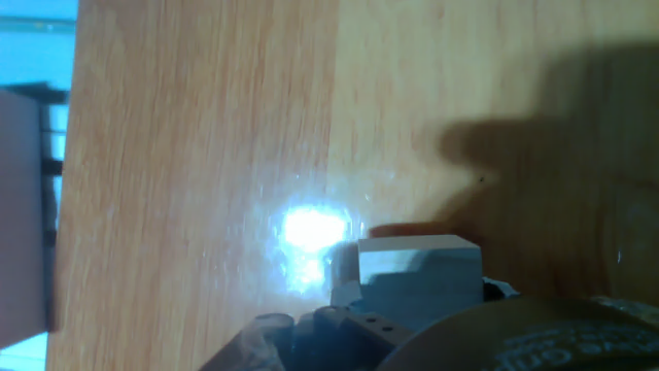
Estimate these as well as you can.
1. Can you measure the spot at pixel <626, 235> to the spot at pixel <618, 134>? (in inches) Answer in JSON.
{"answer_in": 2.1}
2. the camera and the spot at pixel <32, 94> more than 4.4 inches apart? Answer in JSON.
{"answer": true}
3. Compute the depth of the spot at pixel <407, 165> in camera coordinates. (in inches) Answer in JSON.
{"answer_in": 9.9}
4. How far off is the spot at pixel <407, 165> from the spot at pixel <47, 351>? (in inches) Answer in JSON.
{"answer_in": 9.2}
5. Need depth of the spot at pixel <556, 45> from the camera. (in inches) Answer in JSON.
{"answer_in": 9.7}
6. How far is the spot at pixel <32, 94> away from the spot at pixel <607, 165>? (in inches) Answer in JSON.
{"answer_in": 12.7}
